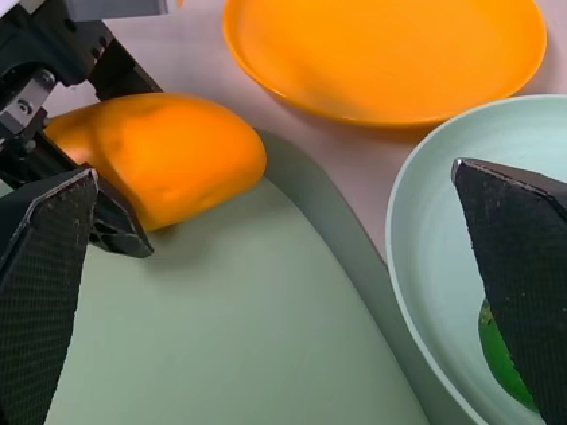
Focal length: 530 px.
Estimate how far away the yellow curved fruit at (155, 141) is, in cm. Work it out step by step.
Physical size ≈ 5.6 cm
Edge pixels: (139, 95), (183, 219)
Size in pixels = sqrt((183 - 139)^2 + (219 - 95)^2) = 132 px
Distance = focal length * physical size / size in pixels = 530 * 5.6 / 132 = 22.5 cm
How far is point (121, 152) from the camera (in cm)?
21.2
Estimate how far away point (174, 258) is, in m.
0.239
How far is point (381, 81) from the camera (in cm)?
31.2
